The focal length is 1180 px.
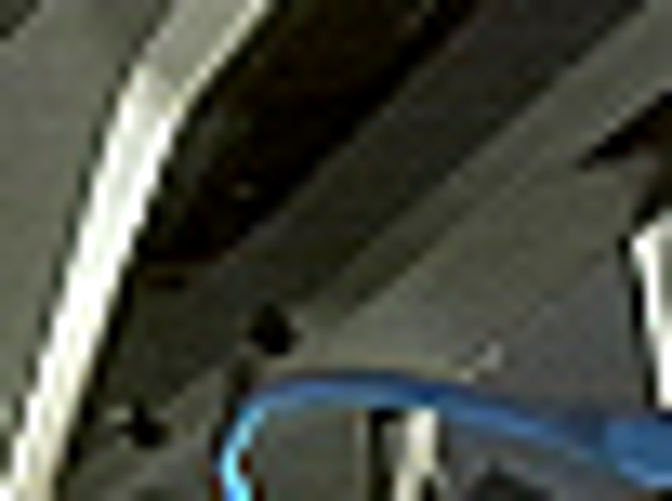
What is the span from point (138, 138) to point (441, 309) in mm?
64

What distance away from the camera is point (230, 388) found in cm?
19.5

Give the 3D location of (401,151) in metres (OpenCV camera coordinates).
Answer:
(0.008, -0.013, 0.173)

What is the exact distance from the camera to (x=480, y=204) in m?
0.172

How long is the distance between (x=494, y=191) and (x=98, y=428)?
0.260ft

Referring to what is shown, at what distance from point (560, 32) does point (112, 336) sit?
0.087 meters

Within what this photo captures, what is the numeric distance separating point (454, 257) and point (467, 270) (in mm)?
12

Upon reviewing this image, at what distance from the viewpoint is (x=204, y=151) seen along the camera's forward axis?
20.1cm

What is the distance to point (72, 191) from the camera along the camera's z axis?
193 mm

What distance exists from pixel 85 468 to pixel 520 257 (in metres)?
0.088

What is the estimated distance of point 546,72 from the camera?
0.521 feet

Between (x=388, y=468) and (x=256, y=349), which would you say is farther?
(x=388, y=468)

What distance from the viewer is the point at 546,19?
0.158 m

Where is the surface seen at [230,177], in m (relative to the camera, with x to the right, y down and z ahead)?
(-0.018, -0.013, 0.209)

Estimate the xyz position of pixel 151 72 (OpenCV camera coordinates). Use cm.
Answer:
(-2.9, -2.8, 19.0)

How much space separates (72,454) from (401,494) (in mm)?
150

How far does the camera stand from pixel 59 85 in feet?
0.640

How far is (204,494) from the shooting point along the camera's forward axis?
27.2 centimetres

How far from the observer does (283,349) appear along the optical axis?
7.61 inches

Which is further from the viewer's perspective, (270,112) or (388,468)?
(388,468)
